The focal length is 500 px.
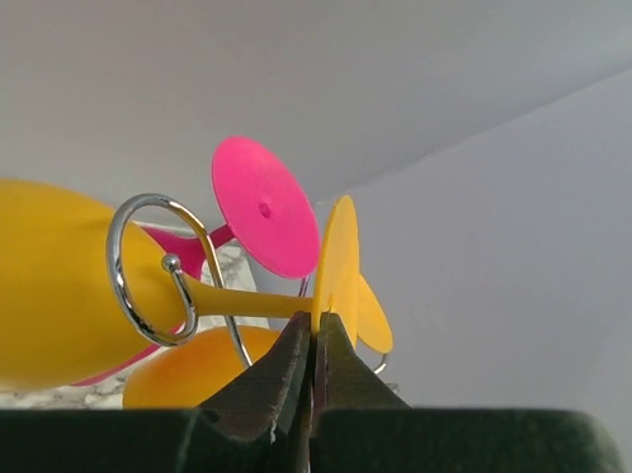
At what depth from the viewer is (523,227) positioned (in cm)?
86.6

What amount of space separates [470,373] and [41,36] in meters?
0.81

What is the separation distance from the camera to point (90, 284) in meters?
0.14

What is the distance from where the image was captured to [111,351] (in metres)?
0.15

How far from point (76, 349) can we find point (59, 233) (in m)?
0.03

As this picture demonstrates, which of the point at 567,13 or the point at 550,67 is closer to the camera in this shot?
the point at 567,13

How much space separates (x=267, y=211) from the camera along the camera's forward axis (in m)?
0.25

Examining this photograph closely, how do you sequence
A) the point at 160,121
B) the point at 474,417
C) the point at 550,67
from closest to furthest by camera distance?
the point at 474,417, the point at 160,121, the point at 550,67

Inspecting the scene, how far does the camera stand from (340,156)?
773 mm

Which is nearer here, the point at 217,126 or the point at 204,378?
the point at 204,378

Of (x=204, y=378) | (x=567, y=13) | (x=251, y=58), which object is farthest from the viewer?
(x=567, y=13)

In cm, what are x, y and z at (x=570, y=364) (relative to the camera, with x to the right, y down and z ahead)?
(43.6, 21.9, 81.8)

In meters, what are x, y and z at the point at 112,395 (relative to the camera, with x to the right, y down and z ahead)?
(-0.228, 0.178, 0.557)

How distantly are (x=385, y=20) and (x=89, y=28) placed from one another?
24.2 cm

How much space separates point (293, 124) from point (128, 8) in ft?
0.91

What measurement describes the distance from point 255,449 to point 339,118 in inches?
23.93

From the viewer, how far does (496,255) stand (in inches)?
34.61

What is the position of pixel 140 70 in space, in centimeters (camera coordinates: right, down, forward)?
(-14.2, -13.5, 41.6)

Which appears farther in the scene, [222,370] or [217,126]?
[217,126]

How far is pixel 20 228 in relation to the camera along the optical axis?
0.475ft

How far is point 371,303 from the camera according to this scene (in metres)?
0.33

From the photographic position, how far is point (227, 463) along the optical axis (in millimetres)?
44

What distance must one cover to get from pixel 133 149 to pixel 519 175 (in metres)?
0.65
